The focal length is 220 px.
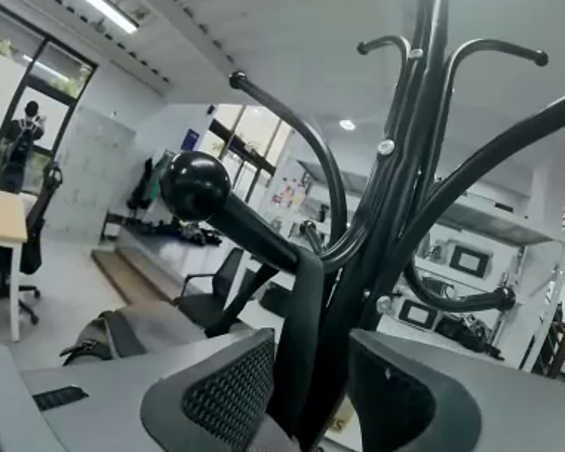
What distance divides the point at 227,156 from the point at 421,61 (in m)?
5.462

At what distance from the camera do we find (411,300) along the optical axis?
1.180m

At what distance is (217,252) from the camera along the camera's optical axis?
14.249 feet

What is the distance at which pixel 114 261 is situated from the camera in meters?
2.510

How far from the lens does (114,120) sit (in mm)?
2608

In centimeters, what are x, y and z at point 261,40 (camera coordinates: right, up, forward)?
(-23.1, 168.4, 171.2)

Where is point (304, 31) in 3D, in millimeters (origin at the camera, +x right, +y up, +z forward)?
(134, 1532, 1435)

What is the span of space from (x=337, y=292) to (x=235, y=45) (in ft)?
8.587

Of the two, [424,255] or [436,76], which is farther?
[424,255]

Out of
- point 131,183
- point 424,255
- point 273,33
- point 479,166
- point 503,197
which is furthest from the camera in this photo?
point 131,183

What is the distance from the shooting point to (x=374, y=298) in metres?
0.127

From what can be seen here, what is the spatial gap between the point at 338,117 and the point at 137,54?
3.010m

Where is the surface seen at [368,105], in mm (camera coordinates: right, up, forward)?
(847, 1227, 2000)

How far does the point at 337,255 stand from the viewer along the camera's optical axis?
0.441ft

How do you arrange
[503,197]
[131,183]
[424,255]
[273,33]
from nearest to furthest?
1. [424,255]
2. [273,33]
3. [503,197]
4. [131,183]

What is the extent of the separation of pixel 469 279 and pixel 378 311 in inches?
49.09

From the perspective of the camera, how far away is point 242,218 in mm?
93

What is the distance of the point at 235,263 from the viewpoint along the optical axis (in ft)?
6.842

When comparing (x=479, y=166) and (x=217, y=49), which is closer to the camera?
(x=479, y=166)

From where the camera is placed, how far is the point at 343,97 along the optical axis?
2.058m

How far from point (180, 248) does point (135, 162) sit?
5.262 feet

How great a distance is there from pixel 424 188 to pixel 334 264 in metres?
0.082

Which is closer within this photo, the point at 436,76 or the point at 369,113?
the point at 436,76
